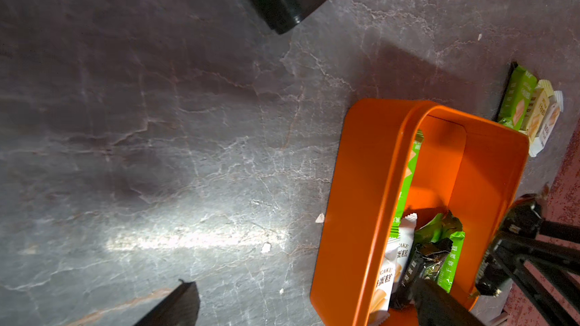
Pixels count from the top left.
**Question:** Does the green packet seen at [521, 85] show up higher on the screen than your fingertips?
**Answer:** yes

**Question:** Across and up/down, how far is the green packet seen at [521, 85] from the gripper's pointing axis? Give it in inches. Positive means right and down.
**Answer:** (10.4, -1.7)

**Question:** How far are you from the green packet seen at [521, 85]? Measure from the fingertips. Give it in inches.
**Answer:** 13.9

